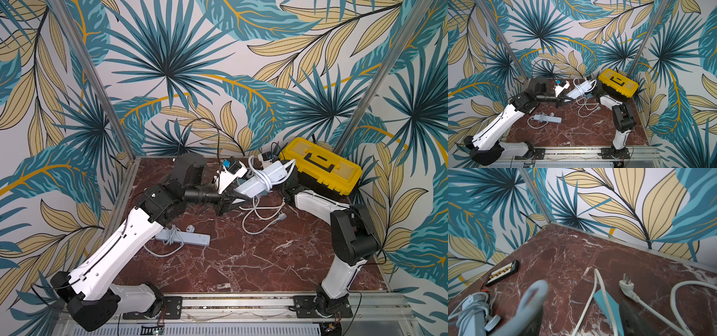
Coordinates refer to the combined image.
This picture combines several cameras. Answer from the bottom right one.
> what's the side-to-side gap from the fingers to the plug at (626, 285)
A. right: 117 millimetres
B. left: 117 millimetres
A.
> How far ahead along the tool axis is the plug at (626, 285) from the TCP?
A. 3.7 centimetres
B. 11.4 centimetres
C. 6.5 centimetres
B.
